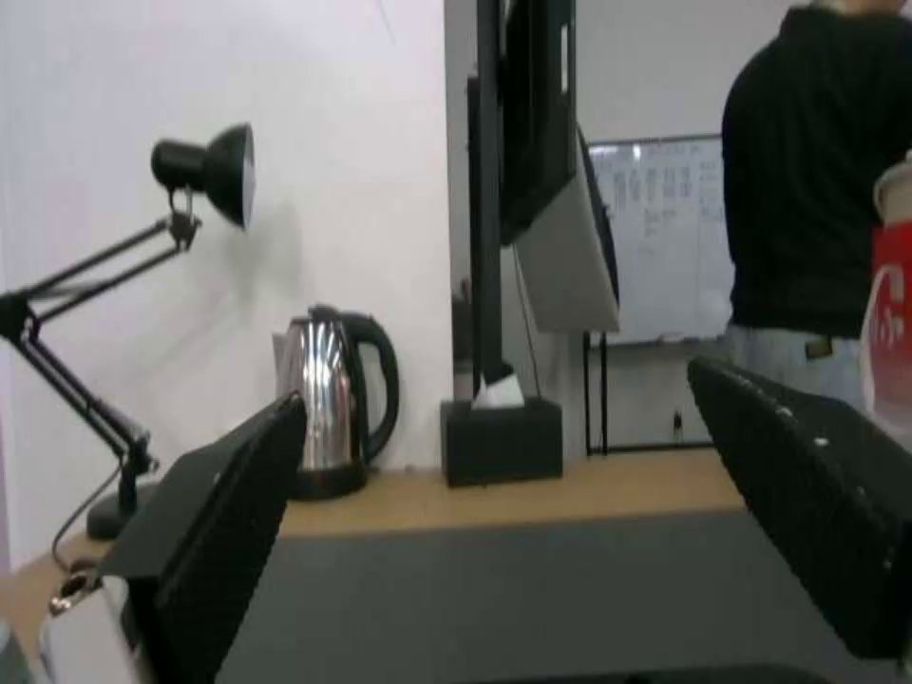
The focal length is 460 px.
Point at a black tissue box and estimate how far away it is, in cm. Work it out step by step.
Location: (492, 445)
Endpoints: (442, 445), (562, 440)
Apparent size = √((562 - 442)² + (445 - 440)²) = 120 px
Actual size ≈ 19.8 cm
Distance = focal length × actual size / apparent size = 460 × 19.8 / 120 = 75.9 cm
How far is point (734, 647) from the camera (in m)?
0.36
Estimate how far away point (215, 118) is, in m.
0.79
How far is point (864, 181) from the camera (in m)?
0.99
